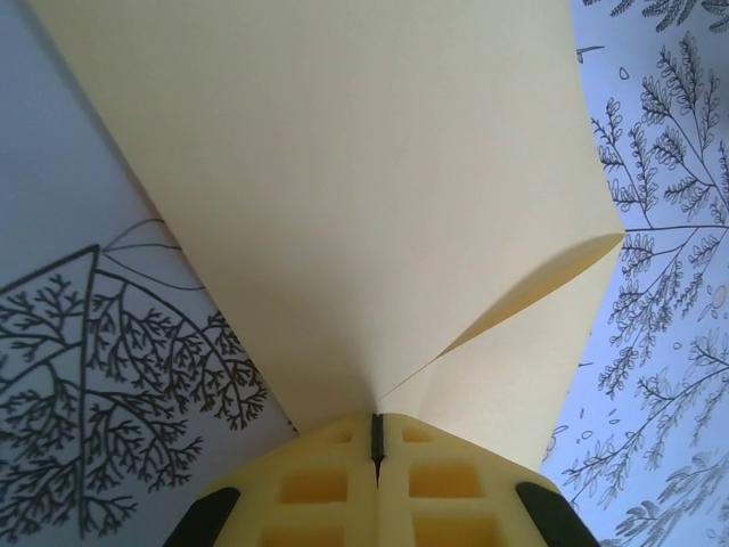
What's the additional depth of point <578, 415> compared with point <196, 356> (cm)? Answer in JSON. Answer: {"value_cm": 6}
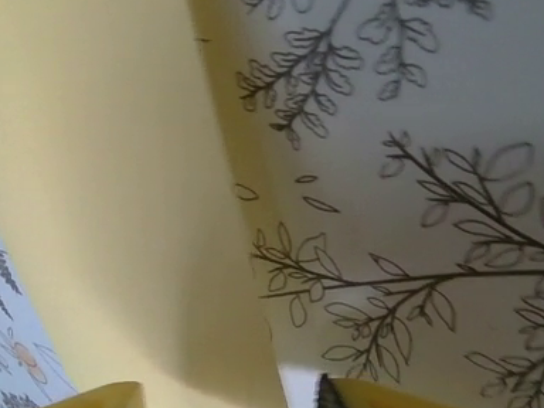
What's the additional depth of point <23, 194> compared with point <296, 160> (cm)? Answer in JSON. Answer: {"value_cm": 5}
